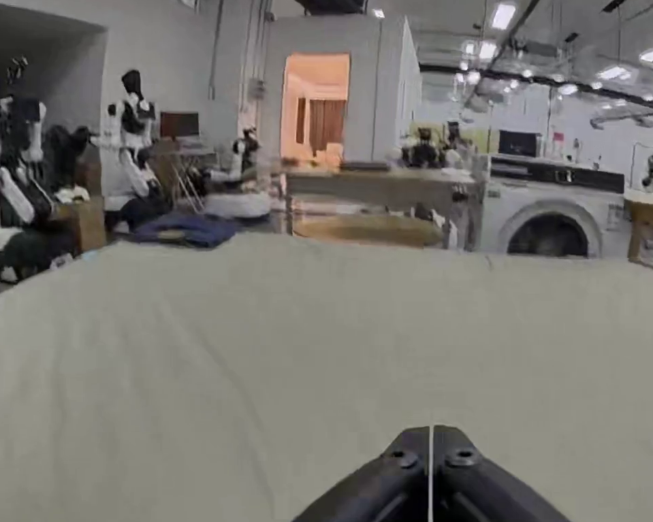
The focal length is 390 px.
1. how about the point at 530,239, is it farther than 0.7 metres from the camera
Yes.
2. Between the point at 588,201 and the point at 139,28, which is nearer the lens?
The point at 588,201.
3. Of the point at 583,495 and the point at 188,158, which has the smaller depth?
The point at 583,495.
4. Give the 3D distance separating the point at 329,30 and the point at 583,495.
6.84 metres.
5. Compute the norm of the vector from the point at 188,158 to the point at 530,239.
4.21 metres.
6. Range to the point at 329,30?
5.77 metres.
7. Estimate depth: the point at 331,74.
6.28 metres.
